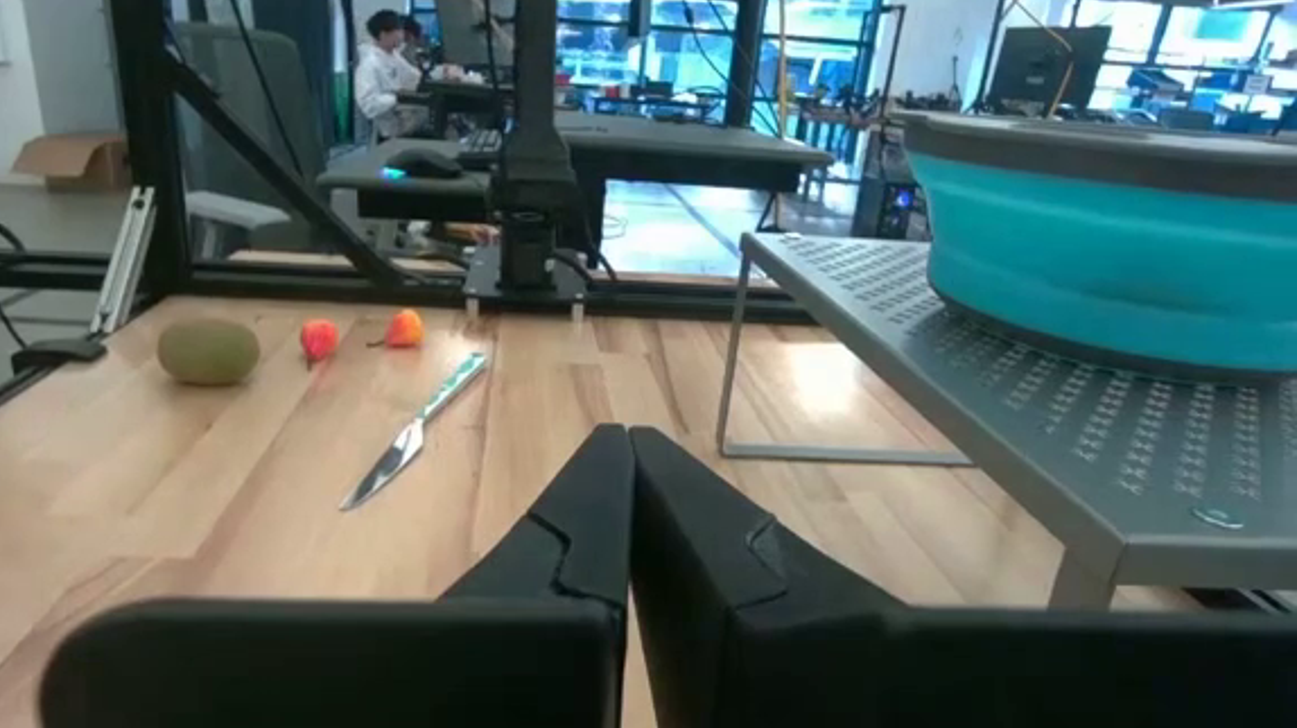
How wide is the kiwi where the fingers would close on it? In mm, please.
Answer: Approx. 49 millimetres.
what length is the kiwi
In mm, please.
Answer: Approx. 69 millimetres.
